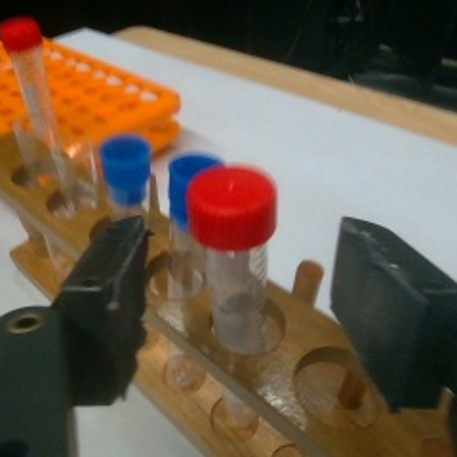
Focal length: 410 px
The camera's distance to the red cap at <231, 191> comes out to 9.3 cm.
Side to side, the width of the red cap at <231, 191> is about 1.9 cm.
